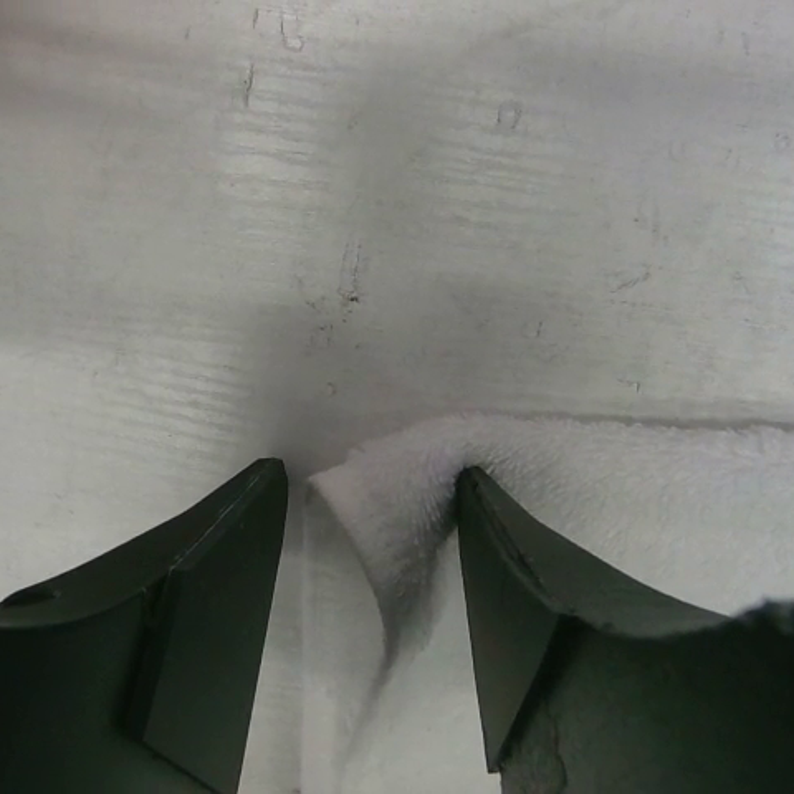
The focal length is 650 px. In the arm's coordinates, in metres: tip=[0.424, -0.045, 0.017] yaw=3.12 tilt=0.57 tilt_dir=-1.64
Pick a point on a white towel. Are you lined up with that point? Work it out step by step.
White towel: pixel (730, 520)
Going straight down, the gripper lands at: (368, 479)
Gap right in the image ≈ 0.089 m
Gap up in the image ≈ -0.013 m
Image right, in the arm's axes = (cos(yaw), sin(yaw)) = (cos(3.12), sin(3.12)) = (-1.000, 0.022)
Image up, in the arm's axes = (-sin(yaw), cos(yaw)) = (-0.022, -1.000)
Move = gap right × image right + gap up × image up = 0.089 × (-1.000, 0.022) + (-0.013) × (-0.022, -1.000) = (-0.089, 0.015) m
Goal = tip + move = (0.424, -0.045) + (-0.089, 0.015) = (0.335, -0.030) m
Distance to move = √((-0.089)² + 0.015²) = 0.090 m
Lined up (within 0.02 m)? 0.090 ≥ 0.02, so no
